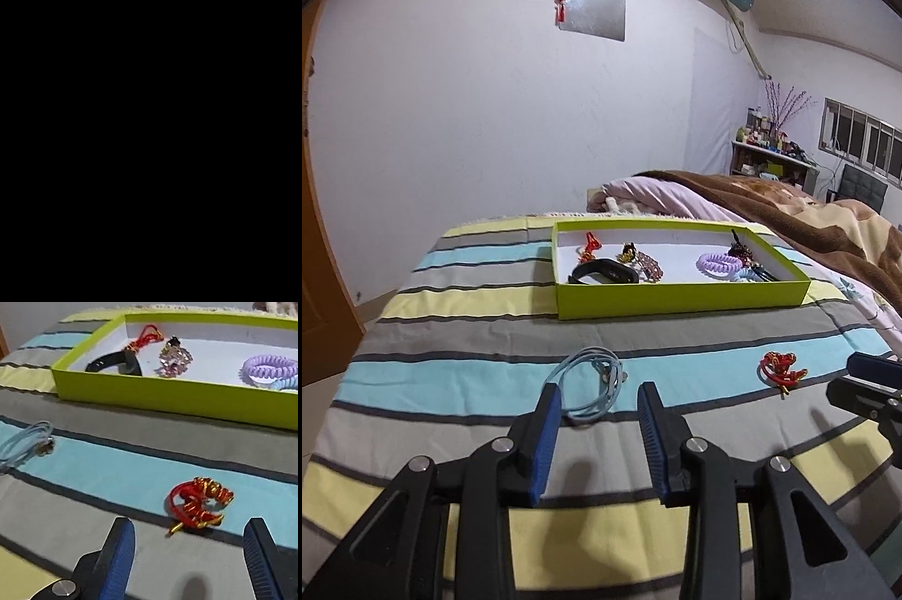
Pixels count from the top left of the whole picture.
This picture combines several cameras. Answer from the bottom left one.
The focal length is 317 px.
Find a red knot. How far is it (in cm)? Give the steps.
Location: (200, 504)
Opposite edges: (166, 511), (233, 495)
Size in pixels = √((233 - 166)² + (511 - 495)²) = 69 px
Physical size ≈ 3.9 cm
Distance from the camera = focal length · physical size / size in pixels = 317 · 3.9 / 69 = 17.9 cm
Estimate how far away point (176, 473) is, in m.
0.21
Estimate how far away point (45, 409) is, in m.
0.28
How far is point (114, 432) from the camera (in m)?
0.24
